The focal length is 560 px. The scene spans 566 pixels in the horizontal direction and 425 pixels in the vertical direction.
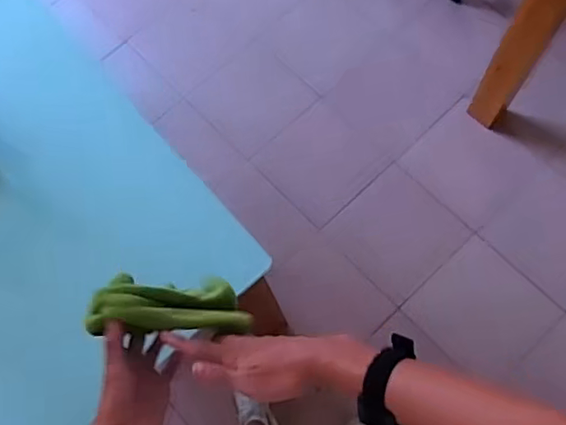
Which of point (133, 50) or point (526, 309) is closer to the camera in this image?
point (526, 309)

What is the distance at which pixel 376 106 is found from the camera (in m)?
1.877

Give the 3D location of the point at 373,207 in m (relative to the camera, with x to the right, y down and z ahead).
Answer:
(0.274, -0.014, 1.701)

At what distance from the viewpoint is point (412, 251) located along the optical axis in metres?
1.682

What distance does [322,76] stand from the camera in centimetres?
190.9

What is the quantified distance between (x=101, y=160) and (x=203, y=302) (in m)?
0.858

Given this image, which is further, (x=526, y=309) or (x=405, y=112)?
(x=405, y=112)

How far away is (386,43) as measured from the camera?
189.9 centimetres

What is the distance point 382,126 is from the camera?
1832mm

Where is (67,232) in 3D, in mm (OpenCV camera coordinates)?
(-462, 43, 1201)

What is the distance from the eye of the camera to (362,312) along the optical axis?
168.4cm

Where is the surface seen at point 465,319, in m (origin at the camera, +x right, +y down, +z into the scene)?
(0.524, 0.309, 1.611)

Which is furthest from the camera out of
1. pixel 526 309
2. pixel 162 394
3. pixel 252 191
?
pixel 252 191

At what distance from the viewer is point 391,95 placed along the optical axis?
6.167 feet

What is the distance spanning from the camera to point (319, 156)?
1767mm

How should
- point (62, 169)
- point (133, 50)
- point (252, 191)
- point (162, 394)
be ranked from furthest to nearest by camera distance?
point (133, 50) → point (252, 191) → point (62, 169) → point (162, 394)

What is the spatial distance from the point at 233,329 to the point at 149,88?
1323 mm

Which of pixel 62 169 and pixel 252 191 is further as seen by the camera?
pixel 252 191

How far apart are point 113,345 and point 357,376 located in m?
0.241

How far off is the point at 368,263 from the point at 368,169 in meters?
0.289

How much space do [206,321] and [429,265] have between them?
1176 mm

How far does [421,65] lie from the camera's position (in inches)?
73.57

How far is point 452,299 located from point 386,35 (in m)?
0.909
